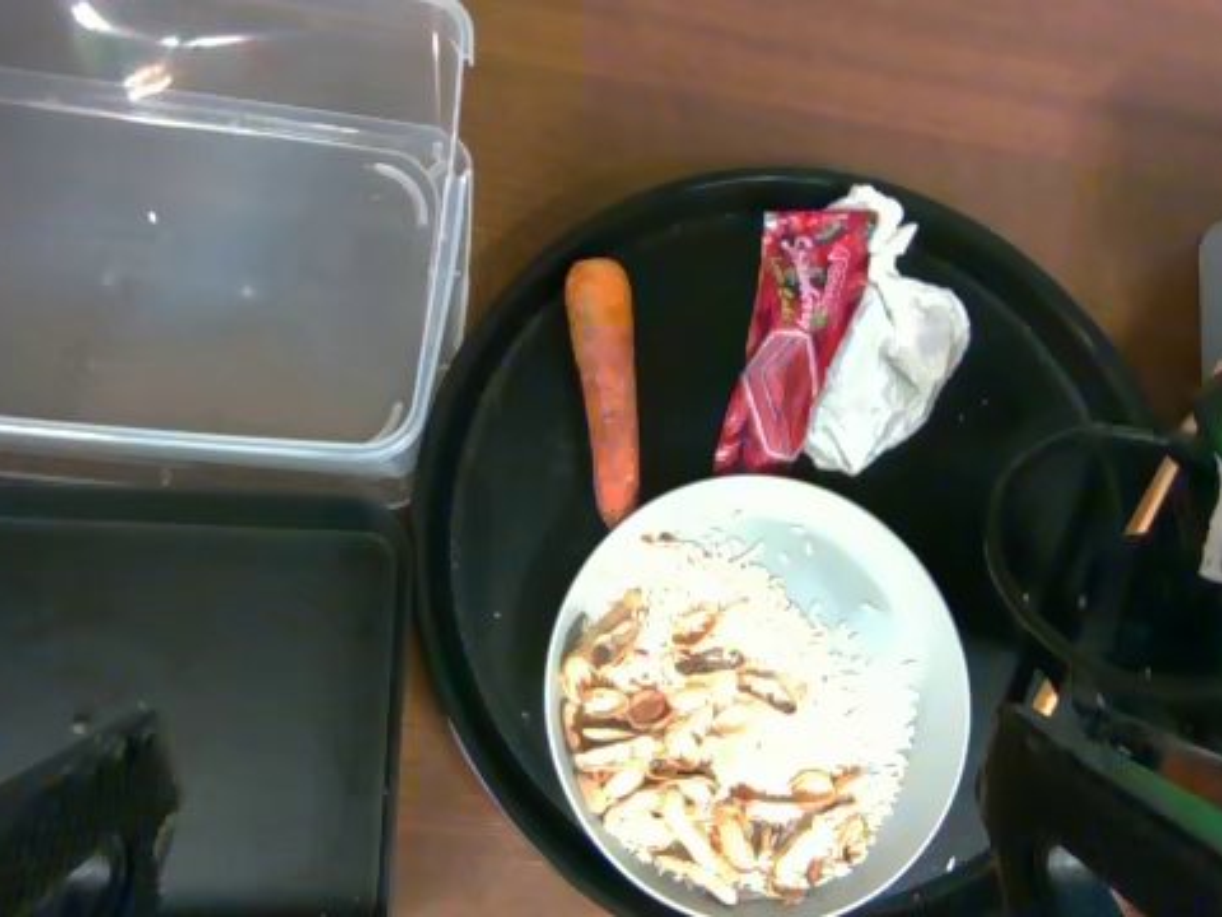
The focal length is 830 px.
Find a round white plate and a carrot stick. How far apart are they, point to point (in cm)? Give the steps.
Round white plate: pixel (902, 602), depth ~ 37.6 cm
Carrot stick: pixel (602, 383), depth ~ 37.3 cm
Gap across the image ~ 16.9 cm
Depth gap = 37.6 - 37.3 = 0.3 cm
Distance = sqrt(gap across the image**2 + depth gap**2) = sqrt(16.9**2 + 0.3**2) = 16.9 cm
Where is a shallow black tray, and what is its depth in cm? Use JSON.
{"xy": [75, 638], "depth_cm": 34.4}
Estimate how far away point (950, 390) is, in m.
0.416
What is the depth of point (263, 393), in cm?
37.9
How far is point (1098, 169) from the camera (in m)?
0.463
